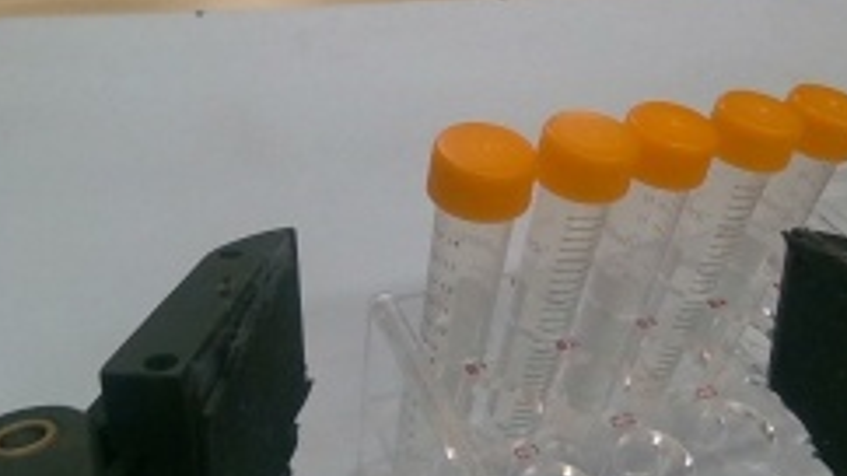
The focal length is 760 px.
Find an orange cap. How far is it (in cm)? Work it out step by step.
Pixel: (481, 180)
Opposite edges: (428, 173), (533, 173)
Span in pixels = 533 - 428 = 105 px
Real span ≈ 2.0 cm
Depth = focal length × real span / span in pixels = 760 × 2.0 / 105 = 14.5 cm
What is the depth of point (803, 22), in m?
0.56
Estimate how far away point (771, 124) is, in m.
0.17
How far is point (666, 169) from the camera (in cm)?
16.3
